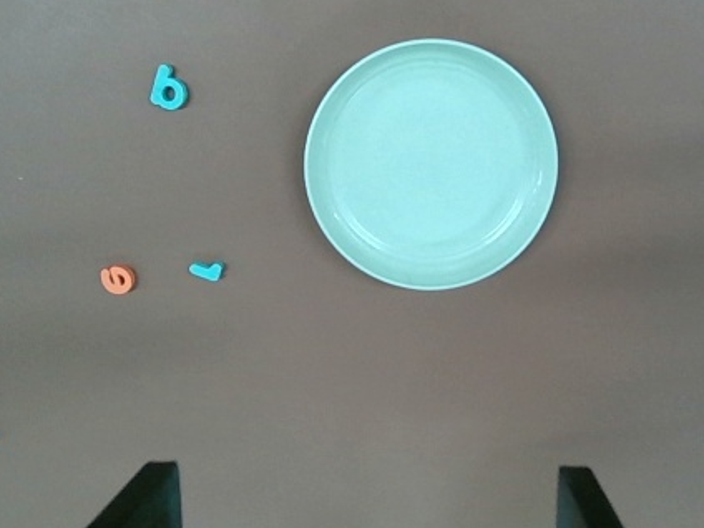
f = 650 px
Operator: The pale mint-green plate width? (in cm)
Robot: approx. 19.8 cm
Operator: Give me the depth of the pale mint-green plate. (in cm)
Robot: approx. 52.4 cm
